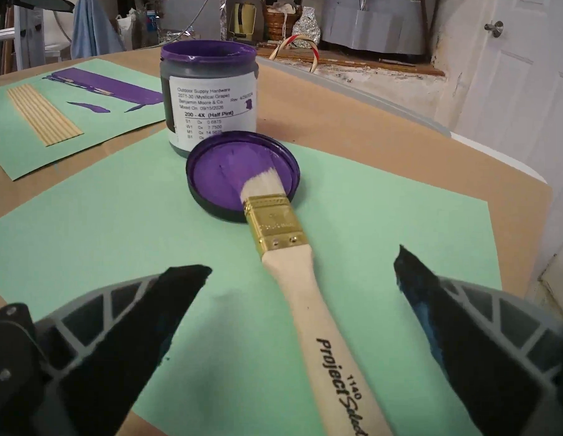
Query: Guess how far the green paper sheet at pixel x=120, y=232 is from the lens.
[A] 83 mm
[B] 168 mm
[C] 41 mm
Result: [B]
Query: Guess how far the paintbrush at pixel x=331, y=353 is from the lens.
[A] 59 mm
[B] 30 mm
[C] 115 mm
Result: [C]
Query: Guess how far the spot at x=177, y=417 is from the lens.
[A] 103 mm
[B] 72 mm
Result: [A]
